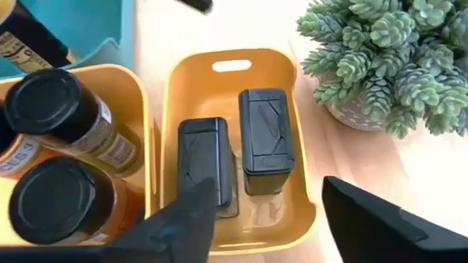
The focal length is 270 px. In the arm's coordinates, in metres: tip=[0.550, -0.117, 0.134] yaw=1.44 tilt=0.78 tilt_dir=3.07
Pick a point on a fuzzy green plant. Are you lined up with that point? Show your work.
Fuzzy green plant: pixel (398, 56)
Going straight down, the gripper lands at: (264, 228)
Offset right in the image: about 0.080 m
Offset up in the image: about 0.083 m
Image right, in the arm's axes = (cos(yaw), sin(yaw)) = (cos(1.44), sin(1.44)) = (0.130, 0.991)
Image up, in the arm's axes = (-sin(yaw), cos(yaw)) = (-0.991, 0.130)
Move = offset right * image right + offset up * image up = 0.080 * (0.130, 0.991) + 0.083 * (-0.991, 0.130) = (-0.072, 0.090) m
Goal = tip + move = (0.550, -0.117) + (-0.072, 0.090) = (0.478, -0.027) m
Distance to move = sqrt((-0.072)^2 + 0.090^2) = 0.115 m
Lined up (within 0.02 m)? 0.115 >= 0.02, so no
